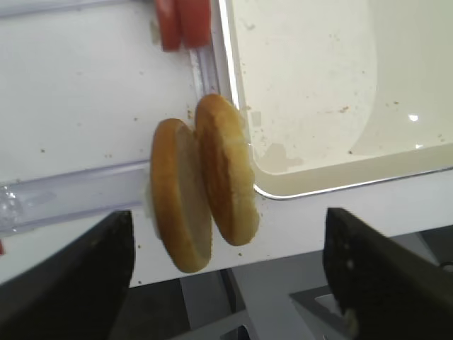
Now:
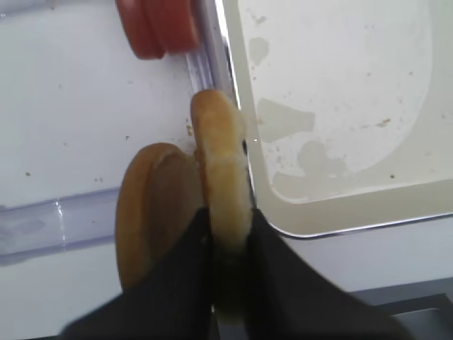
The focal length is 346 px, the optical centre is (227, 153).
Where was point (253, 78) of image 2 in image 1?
[243, 72]
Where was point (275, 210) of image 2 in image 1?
[259, 180]
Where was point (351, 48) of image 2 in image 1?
[319, 50]
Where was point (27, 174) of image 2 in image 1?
[42, 150]
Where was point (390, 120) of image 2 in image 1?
[348, 107]
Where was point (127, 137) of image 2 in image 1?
[135, 119]
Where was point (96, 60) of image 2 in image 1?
[113, 51]
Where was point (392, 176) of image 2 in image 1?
[350, 152]
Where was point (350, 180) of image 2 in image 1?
[317, 156]
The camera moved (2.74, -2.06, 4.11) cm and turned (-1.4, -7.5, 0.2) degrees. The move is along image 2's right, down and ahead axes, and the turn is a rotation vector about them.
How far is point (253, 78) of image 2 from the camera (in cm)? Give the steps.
Match in image 1: (243, 72)
Lens distortion: small
Without the rotation = (243, 72) rotated by (1.4, 7.5, -0.2) degrees = (289, 62)
Shift in x = 289 - 253 = 36 px
Pixels from centre = 289 - 227 = 62 px
Depth = (focal length * move right - pixels from centre * move ahead) / shift = (346 * 2.74 - 62 * 4.11) / 36 = (948.04 - 254.82) / 36 = 693.22 / 36 = 19.3 cm
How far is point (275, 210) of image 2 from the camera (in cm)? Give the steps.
Match in image 1: (259, 180)
Lens distortion: small
Without the rotation = (259, 180) rotated by (1.4, 7.5, -0.2) degrees = (306, 172)
Shift in y = 172 - 210 = -38 px
Pixels from centre = 172 - 153 = 19 px
Depth = (focal length * move down - pixels from centre * move ahead) / shift = (346 * (-2.06) - 19 * 4.11) / (-38) = (-712.76 - 78.09) / (-38) = -790.85 / (-38) = 20.8 cm
